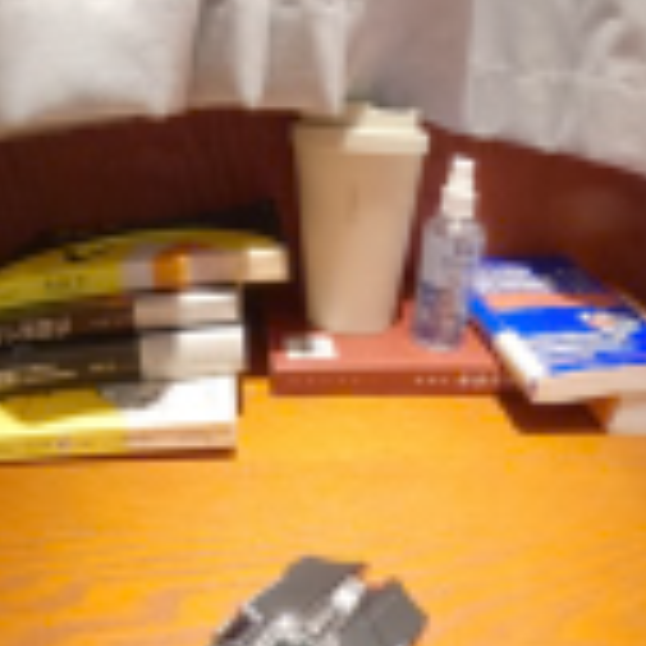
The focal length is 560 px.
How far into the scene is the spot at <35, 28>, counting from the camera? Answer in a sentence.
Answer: The distance from the camera to the spot at <35, 28> is 207 mm.
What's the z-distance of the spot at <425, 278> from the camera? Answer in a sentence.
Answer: From the lens, the spot at <425, 278> is about 384 mm away.
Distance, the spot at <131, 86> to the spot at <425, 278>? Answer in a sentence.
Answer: The distance of the spot at <131, 86> from the spot at <425, 278> is about 232 mm.
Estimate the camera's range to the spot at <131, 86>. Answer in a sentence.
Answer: The distance between the lens and the spot at <131, 86> is 223 mm.
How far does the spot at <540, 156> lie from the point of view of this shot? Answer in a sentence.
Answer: In camera coordinates, the spot at <540, 156> has a depth of 498 mm.
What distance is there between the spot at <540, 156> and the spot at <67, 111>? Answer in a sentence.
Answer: In the real scene, the spot at <540, 156> and the spot at <67, 111> are separated by 427 mm, point to point.
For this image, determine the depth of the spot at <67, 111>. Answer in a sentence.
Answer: The camera sees the spot at <67, 111> at a depth of 223 mm.
